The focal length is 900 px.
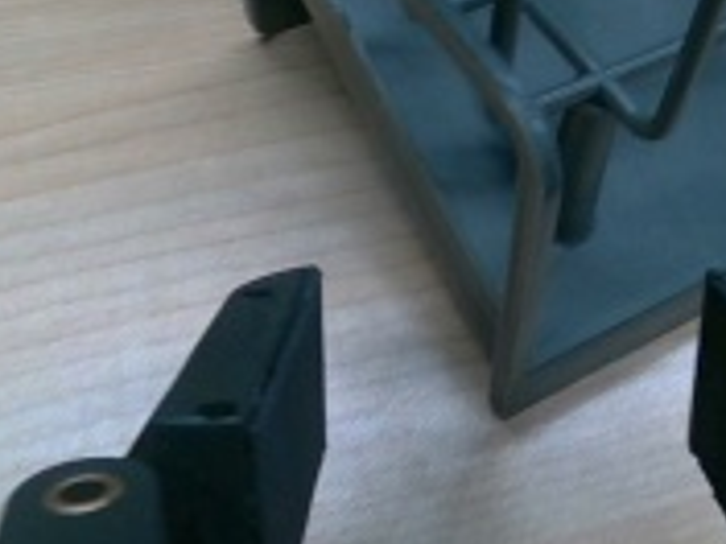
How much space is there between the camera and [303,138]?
6.61 inches

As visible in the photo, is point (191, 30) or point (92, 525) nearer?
point (92, 525)

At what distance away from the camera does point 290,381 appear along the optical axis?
0.084 metres

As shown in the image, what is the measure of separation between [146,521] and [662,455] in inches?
3.67

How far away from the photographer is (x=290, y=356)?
0.085m

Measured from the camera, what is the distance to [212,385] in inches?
3.05

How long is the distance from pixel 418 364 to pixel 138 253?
5.2cm

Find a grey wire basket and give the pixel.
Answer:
[703, 59]

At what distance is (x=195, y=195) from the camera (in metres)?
0.162

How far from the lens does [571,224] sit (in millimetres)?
131

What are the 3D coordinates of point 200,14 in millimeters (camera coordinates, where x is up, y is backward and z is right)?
(52, -184, -32)

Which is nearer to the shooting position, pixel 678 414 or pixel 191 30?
pixel 678 414

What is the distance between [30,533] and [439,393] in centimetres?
8.5

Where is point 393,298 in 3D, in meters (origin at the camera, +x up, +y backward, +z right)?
(-0.005, -0.150, 0.006)

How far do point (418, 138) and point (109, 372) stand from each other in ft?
0.202

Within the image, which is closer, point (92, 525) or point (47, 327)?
point (92, 525)

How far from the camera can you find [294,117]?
6.70 inches

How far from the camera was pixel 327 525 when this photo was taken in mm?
131
